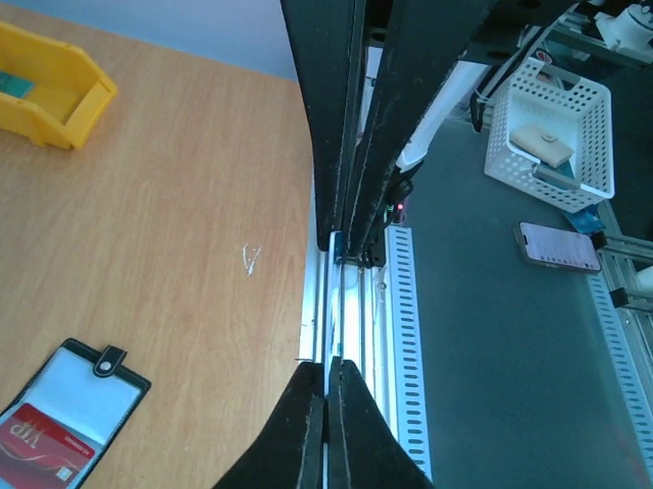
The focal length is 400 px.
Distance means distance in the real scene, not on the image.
The distance from the spot at pixel (141, 401) to the spot at pixel (278, 130) is 17.4 inches.
The camera depth at the spot at pixel (197, 21) is 26.5 inches.
Along the camera's viewing axis, the spot at pixel (141, 401) is 16.7 inches out.
As the crow flies, the spot at pixel (250, 140) to the spot at pixel (509, 257) is 18.4 inches.
The spot at pixel (197, 21) lies at a distance from the spot at pixel (303, 121) of about 9.7 inches.
Along the camera's viewing axis, the spot at pixel (432, 330) is 22.1 inches out.
The spot at pixel (509, 257) sits 26.3 inches from the camera.
The spot at pixel (303, 121) has a depth from the camera of 26.9 inches.
